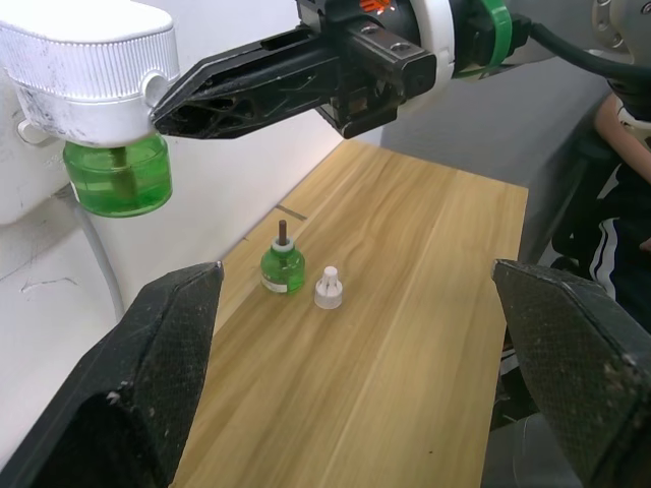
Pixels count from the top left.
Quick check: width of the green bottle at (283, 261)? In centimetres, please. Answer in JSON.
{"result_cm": 4.0}

